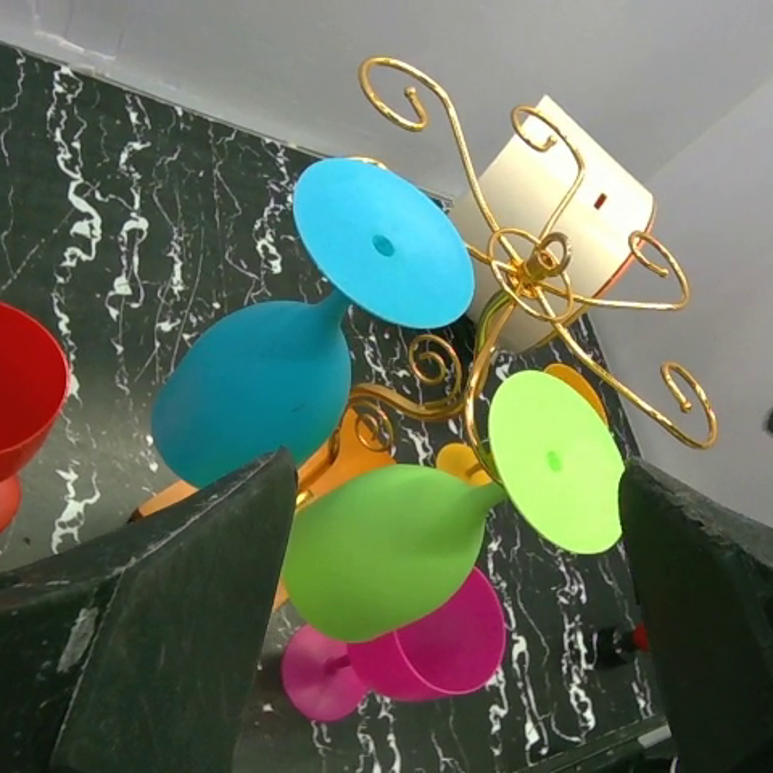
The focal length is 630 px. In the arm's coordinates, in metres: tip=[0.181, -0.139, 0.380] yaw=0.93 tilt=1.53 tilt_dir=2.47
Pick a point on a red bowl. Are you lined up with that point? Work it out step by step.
Red bowl: at (13, 366)
Spot straight below the gripper: (94, 705)
Offset right in the image ≈ -0.111 m
Offset up in the image ≈ 0.128 m
Image right, in the arm's axes = (cos(yaw), sin(yaw)) = (cos(0.93), sin(0.93)) = (0.598, 0.802)
Image up, in the arm's axes = (-sin(yaw), cos(yaw)) = (-0.802, 0.598)
Move = offset right × image right + offset up × image up = -0.111 × (0.598, 0.802) + 0.128 × (-0.802, 0.598) = (-0.169, -0.012) m
Goal = tip + move = (0.181, -0.139) + (-0.169, -0.012) = (0.012, -0.151) m
Distance to move = √((-0.169)² + (-0.012)²) = 0.169 m
Lined up (within 0.02 m)? 0.169 ≥ 0.02, so no
